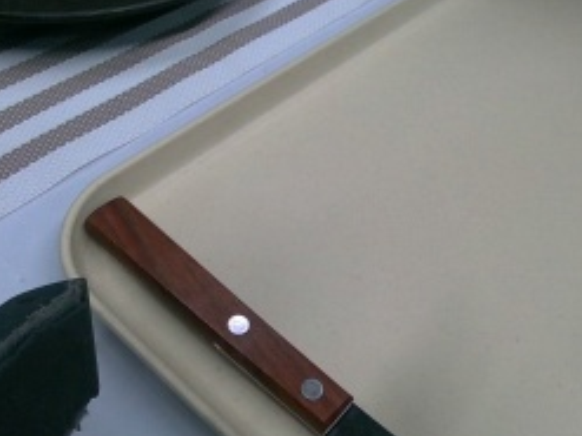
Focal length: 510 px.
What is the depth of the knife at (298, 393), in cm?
13.7
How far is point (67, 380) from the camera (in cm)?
7.9
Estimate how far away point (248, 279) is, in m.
0.167
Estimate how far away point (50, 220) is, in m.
0.174
